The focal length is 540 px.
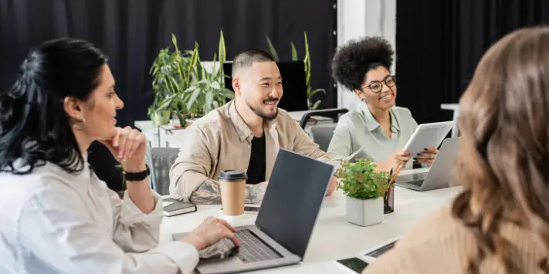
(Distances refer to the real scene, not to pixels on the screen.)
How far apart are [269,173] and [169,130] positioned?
4.35 ft

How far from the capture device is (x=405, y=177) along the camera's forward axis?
230 centimetres

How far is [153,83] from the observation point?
4057mm

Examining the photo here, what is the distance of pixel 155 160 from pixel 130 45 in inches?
84.0

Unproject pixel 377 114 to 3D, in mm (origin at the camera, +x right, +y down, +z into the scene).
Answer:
(546, -119, 2889)

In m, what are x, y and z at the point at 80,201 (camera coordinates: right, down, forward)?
(-0.42, 0.14, 1.18)

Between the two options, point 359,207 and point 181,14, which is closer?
point 359,207

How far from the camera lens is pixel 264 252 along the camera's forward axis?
139cm

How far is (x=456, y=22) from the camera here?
5.03 metres

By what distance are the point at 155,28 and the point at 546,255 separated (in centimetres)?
397

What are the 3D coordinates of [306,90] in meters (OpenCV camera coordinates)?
(0.25, -0.35, 4.17)

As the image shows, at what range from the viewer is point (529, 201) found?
0.68 m

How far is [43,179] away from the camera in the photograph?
114 centimetres

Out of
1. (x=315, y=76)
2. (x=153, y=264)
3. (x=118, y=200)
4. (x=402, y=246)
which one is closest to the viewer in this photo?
(x=402, y=246)

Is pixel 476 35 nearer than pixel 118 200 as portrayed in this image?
No

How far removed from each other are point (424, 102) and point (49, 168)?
4.35 meters

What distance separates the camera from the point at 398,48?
4.84m

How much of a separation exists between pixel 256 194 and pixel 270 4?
3042 mm

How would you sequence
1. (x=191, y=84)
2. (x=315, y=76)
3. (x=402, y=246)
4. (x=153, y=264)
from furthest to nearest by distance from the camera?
1. (x=315, y=76)
2. (x=191, y=84)
3. (x=153, y=264)
4. (x=402, y=246)

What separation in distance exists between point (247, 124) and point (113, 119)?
40.7 inches

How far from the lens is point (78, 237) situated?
1103 millimetres

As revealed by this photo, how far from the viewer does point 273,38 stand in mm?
4677

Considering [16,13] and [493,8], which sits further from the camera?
[493,8]
